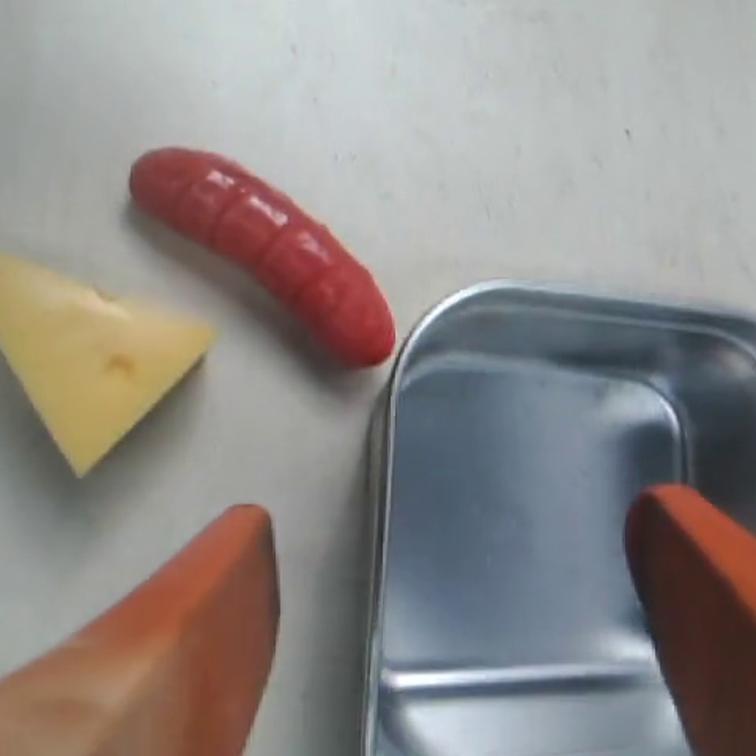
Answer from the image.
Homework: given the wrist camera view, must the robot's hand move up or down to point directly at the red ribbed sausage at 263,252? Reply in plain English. Go up.
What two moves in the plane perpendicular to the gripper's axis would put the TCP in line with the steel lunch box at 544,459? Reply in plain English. Move the gripper 31 mm right and 62 mm down.
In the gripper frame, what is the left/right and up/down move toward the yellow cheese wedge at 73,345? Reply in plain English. You'd go 100 mm left and 3 mm up.
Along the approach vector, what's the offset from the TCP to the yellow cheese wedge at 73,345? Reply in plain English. 89 mm in the pointing direction.
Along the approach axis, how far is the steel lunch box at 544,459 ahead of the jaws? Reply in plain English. Roughly 145 mm.
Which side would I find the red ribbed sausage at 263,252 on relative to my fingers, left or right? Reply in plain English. Left, I think.
